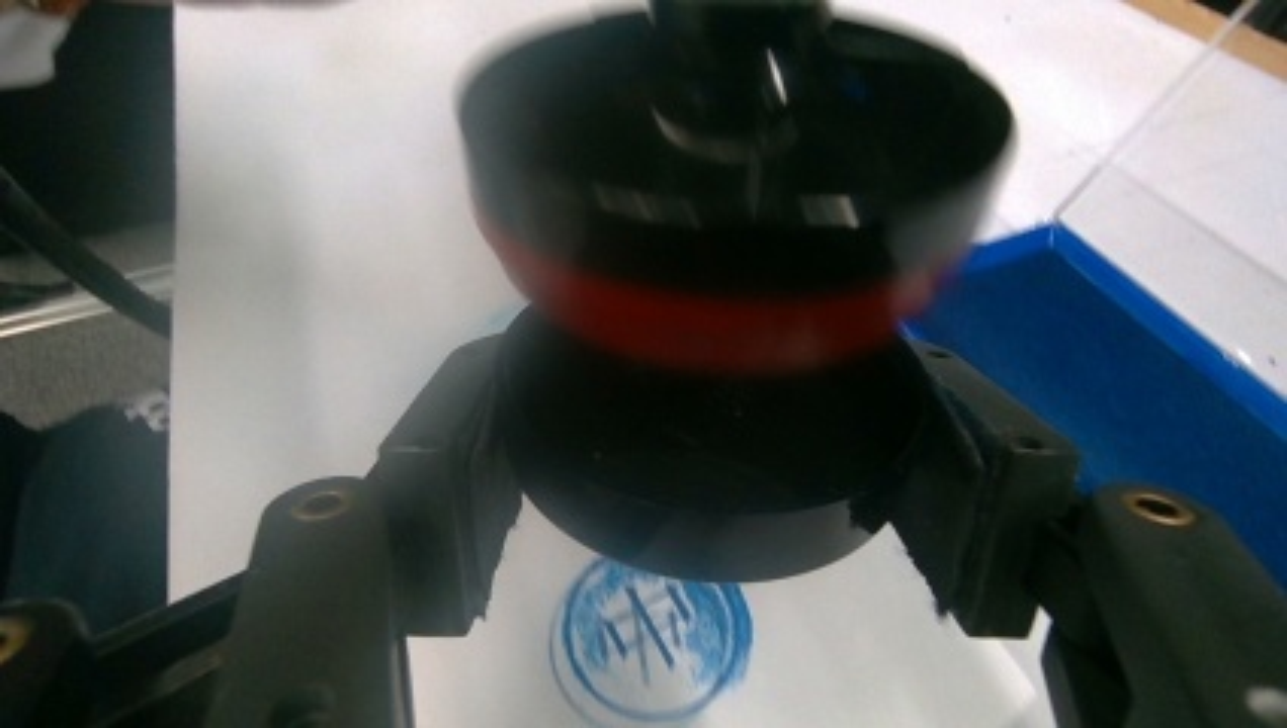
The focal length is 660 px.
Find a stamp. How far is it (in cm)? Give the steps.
Position in the image: (651, 632)
Opposite edges: (554, 632), (741, 671)
Size in pixels = √((741 − 554)² + (671 − 632)²) = 191 px
Real size ≈ 4.2 cm
Distance = focal length × real size / size in pixels = 660 × 4.2 / 191 = 14.5 cm
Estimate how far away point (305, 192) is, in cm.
24.5
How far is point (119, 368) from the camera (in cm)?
104.7
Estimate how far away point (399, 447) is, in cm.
6.9
